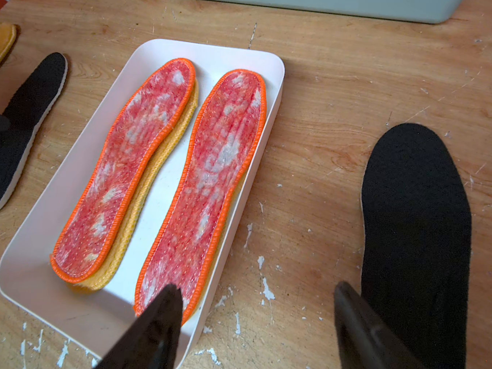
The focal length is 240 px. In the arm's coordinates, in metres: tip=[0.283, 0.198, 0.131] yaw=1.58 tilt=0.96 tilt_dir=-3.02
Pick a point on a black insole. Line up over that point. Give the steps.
Black insole: at (414, 281)
Going straight down, the gripper lands at: (281, 295)
Offset right in the image ~ 0.101 m
Offset up in the image ~ 0.009 m
Image right, in the arm's axes = (cos(yaw), sin(yaw)) = (cos(1.58), sin(1.58)) = (-0.009, 1.000)
Image up, in the arm's axes = (-sin(yaw), cos(yaw)) = (-1.000, -0.009)
Move = offset right * image right + offset up * image up = 0.101 * (-0.009, 1.000) + 0.009 * (-1.000, -0.009) = (-0.010, 0.101) m
New position = tip + move = (0.283, 0.198) + (-0.010, 0.101) = (0.273, 0.299) m
Distance to move = sqrt((-0.010)**2 + 0.101**2) = 0.101 m
Already lined up (within 0.02 m)? 0.101 >= 0.02, so no
